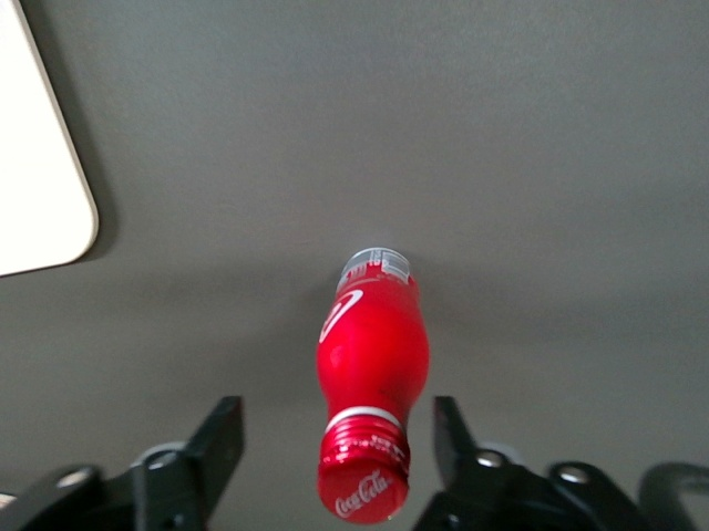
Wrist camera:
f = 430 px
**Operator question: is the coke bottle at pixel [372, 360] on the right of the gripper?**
yes

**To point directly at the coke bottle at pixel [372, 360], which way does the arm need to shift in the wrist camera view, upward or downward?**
up

